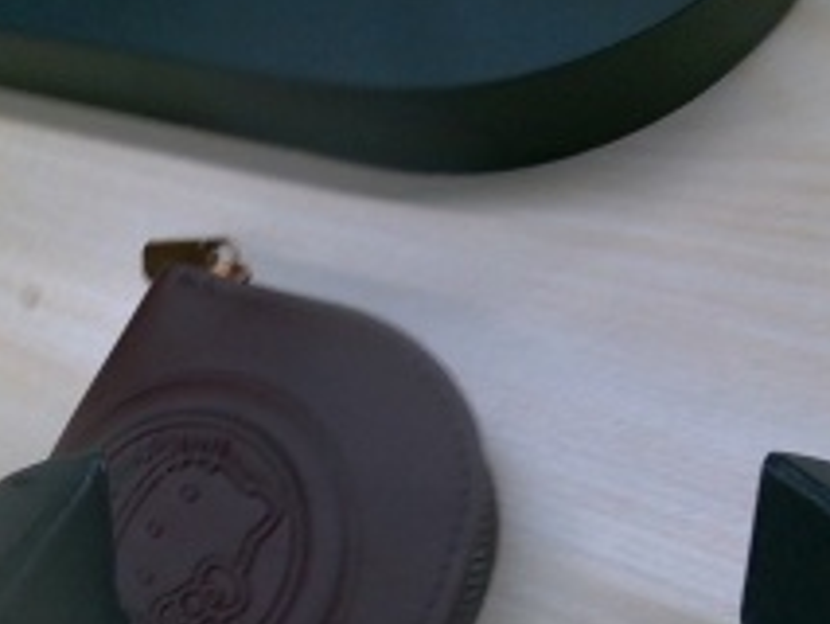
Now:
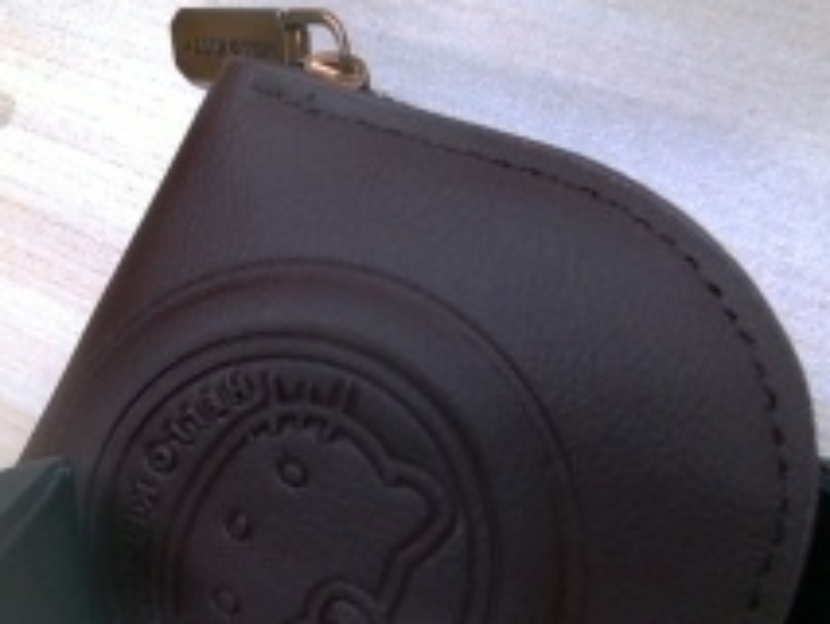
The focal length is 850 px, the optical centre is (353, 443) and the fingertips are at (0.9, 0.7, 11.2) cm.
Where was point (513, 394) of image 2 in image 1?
[317, 440]
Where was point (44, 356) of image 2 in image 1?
[40, 453]
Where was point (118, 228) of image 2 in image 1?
[99, 370]
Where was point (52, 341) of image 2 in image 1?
[45, 441]
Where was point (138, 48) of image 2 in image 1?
[123, 261]
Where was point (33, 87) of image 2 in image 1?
[54, 284]
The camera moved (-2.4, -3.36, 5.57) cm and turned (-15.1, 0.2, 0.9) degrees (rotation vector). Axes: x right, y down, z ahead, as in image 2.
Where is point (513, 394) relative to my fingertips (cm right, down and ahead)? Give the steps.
Same point in image 1: (317, 440)
Lens distortion: small
Without the rotation = (317, 440) rotated by (15.1, -0.2, -0.9) degrees = (311, 211)
Shift in x = 311 - 513 = -202 px
Pixels from centre = 311 - 353 = -42 px
Depth = (focal length * move right - pixels from centre * move ahead) / shift = (850 * (-2.4) - (-42) * 5.57) / (-202) = (-2040 - (-233.94)) / (-202) = -1806.06 / (-202) = 8.9 cm
Right of the camera = (x - centre x) * depth / focal length = (513 - 353) * 8.9 / 850 = 1.7 cm
Down from the camera = (y - centre y) * depth / focal length = (394 - 443) * 8.9 / 850 = -0.5 cm
From the fingertips = (right, down, depth) - fingertips = (1.7, -0.5, 8.9) - (0.9, 0.7, 11.2) = (0.8, -1.2, -2.3) cm
Between the fingers? no
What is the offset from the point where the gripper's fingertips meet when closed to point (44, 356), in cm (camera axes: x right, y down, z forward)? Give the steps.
Same point in image 1: (40, 453)
Lens distortion: small
Without the rotation = (40, 453) rotated by (15.1, -0.2, -0.9) degrees = (25, 229)
Shift in y = 229 - 356 = -127 px
Pixels from centre = 229 - 443 = -214 px
Depth = (focal length * move down - pixels from centre * move ahead) / shift = (850 * (-3.36) - (-214) * 5.57) / (-127) = (-2856 - (-1191.98)) / (-127) = -1664.02 / (-127) = 13.1 cm
Right of the camera = (x - centre x) * depth / focal length = (44 - 353) * 13.1 / 850 = -4.8 cm
Down from the camera = (y - centre y) * depth / focal length = (356 - 443) * 13.1 / 850 = -1.3 cm
From the fingertips = (right, down, depth) - fingertips = (-4.8, -1.3, 13.1) - (0.9, 0.7, 11.2) = (-5.7, -2.0, 1.9) cm
Between the fingers? no
